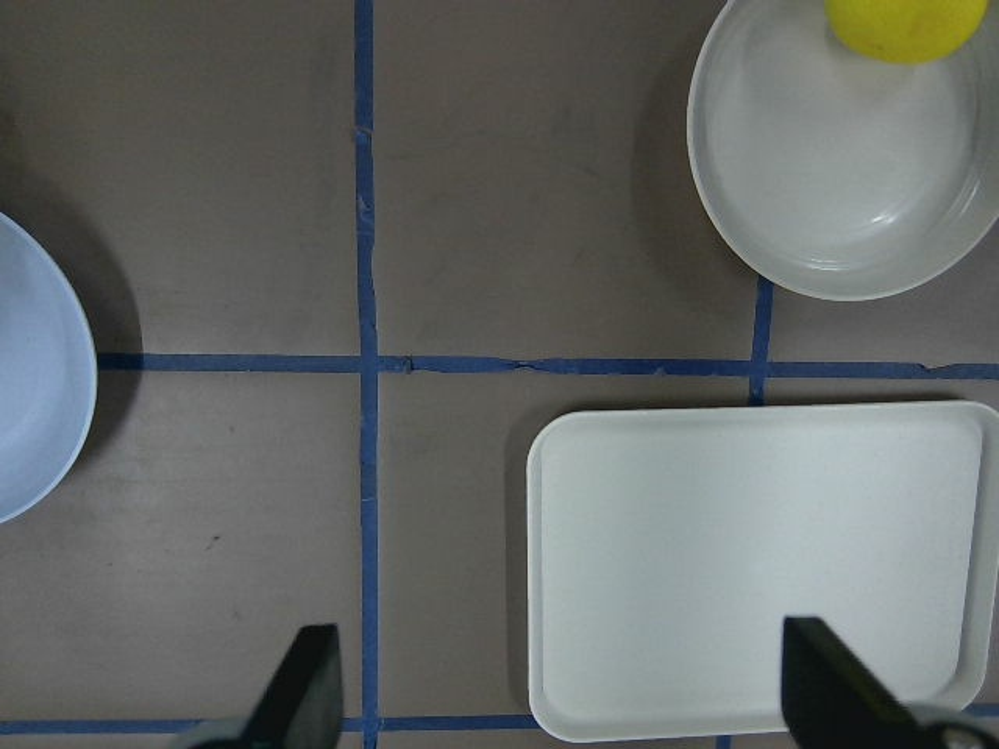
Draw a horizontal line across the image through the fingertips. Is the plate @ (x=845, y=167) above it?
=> Yes.
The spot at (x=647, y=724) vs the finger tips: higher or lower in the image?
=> Lower.
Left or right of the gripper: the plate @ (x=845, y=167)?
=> Right.
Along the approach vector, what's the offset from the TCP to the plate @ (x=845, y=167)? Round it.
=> Roughly 28 centimeters.
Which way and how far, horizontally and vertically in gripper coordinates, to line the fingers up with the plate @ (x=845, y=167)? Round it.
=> Right by 19 centimeters, then up by 15 centimeters.
